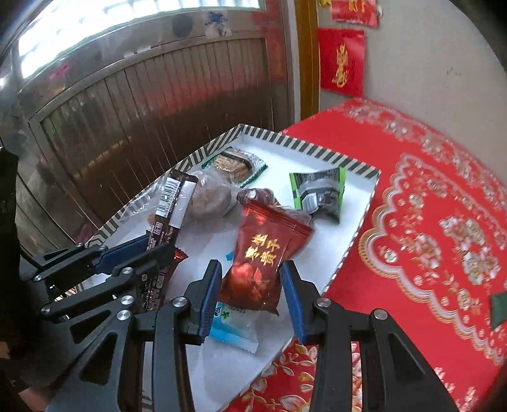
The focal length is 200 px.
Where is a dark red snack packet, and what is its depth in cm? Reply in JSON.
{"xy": [270, 236], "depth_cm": 13.2}
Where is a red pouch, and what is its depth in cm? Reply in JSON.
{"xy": [340, 78], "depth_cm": 49.9}
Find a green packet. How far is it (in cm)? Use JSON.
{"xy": [316, 190], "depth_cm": 18.5}
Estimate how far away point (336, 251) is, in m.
0.173
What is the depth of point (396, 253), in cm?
16.0
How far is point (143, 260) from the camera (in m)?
0.116
